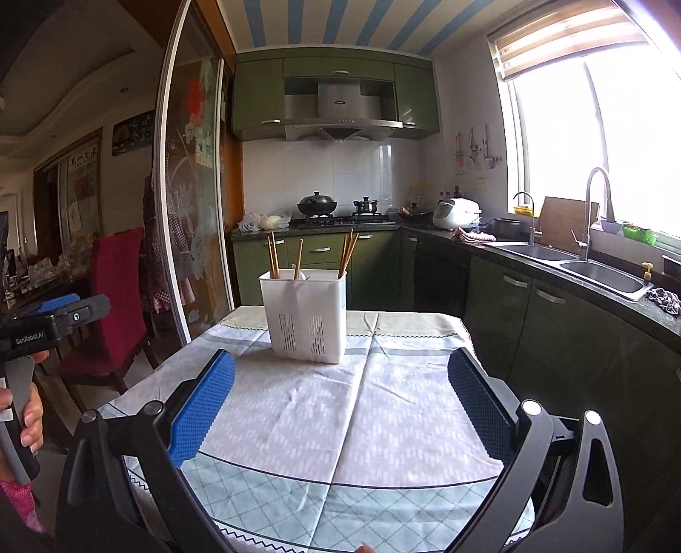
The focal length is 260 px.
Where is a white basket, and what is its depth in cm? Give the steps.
Location: (306, 312)
Endpoints: (266, 316), (346, 316)
Span in pixels = 346 - 266 = 80 px
Physical span: about 14.1 cm
Depth = focal length * physical span / span in pixels = 260 * 14.1 / 80 = 45.8 cm
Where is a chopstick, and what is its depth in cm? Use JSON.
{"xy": [296, 275], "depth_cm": 43.8}
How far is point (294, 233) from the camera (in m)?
1.836
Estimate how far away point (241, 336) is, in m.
0.554
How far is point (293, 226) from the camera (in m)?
2.053
